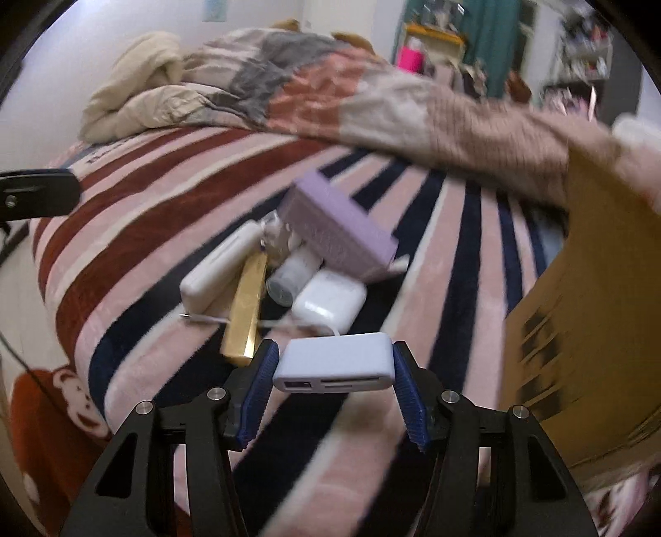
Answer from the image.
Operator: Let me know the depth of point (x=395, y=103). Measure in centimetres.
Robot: Approximately 36.7 cm.
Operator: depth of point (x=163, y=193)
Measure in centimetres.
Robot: Roughly 25.5 cm.
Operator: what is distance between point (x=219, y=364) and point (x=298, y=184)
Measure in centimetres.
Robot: The distance is about 12.7 cm.
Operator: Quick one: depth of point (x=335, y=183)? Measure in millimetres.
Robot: About 310 mm from the camera.
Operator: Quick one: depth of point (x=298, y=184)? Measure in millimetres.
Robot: 157 mm, roughly.
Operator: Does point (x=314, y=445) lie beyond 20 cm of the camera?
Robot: no
